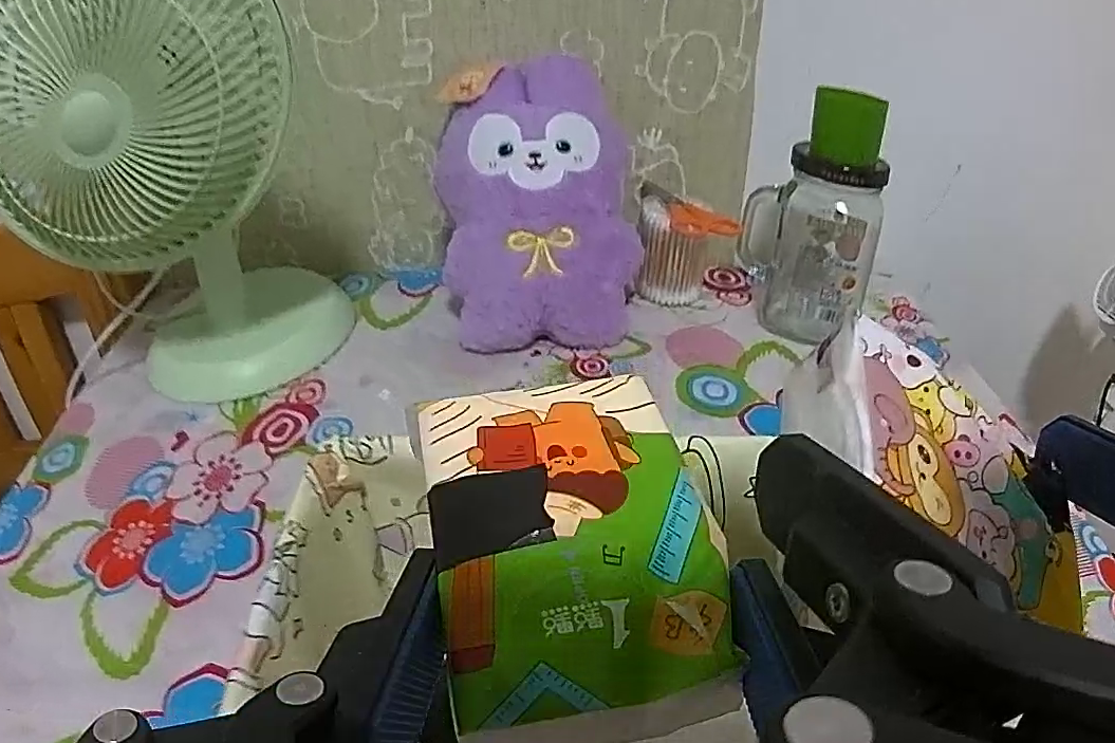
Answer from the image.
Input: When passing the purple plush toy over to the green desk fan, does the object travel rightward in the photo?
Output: No.
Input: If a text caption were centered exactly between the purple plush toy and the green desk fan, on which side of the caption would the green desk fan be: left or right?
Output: Left.
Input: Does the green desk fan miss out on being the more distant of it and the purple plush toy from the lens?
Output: Yes.
